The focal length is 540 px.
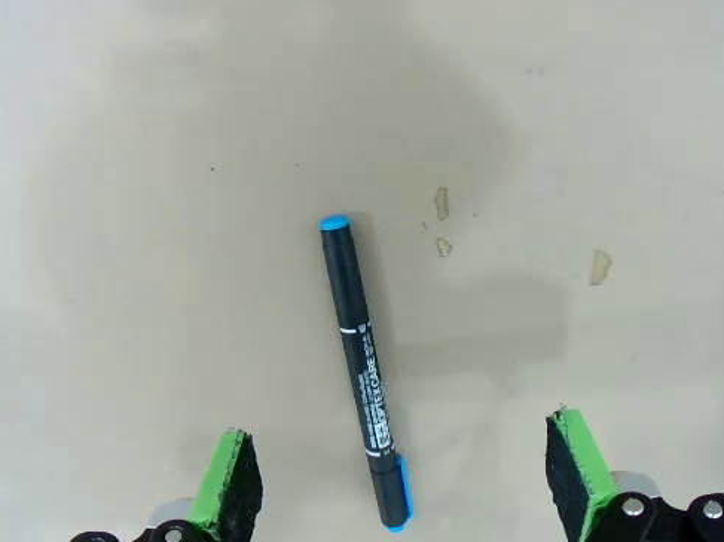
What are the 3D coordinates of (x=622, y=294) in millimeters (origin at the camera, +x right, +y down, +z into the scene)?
(90, 8, 171)

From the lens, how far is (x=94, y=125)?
0.155 metres

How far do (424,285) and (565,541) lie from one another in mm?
150

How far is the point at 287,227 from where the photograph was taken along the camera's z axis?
166 millimetres

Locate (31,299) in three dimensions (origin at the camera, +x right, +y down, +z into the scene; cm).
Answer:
(-12.5, 1.0, 17.8)

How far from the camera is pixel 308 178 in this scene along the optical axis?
16.1 cm

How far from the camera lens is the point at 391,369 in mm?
184

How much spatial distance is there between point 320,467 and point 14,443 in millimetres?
146

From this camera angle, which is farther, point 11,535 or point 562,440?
point 11,535

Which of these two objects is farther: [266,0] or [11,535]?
[11,535]

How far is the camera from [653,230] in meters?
0.163

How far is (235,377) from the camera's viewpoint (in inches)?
7.35

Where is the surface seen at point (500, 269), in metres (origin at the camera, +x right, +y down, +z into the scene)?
(0.044, -0.001, 0.169)

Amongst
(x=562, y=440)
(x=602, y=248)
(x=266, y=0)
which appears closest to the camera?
(x=562, y=440)

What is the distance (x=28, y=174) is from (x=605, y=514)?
0.640 ft

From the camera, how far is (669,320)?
0.174m

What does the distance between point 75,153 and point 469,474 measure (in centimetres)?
18.7

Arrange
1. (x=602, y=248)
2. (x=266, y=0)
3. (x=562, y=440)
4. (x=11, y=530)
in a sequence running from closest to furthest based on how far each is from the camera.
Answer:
(x=562, y=440) → (x=266, y=0) → (x=602, y=248) → (x=11, y=530)

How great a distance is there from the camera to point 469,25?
143 millimetres

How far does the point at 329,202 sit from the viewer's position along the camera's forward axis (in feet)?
0.535

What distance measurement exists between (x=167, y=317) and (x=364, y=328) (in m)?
0.069

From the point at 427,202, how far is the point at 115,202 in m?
0.101

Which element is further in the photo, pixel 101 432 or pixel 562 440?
pixel 101 432
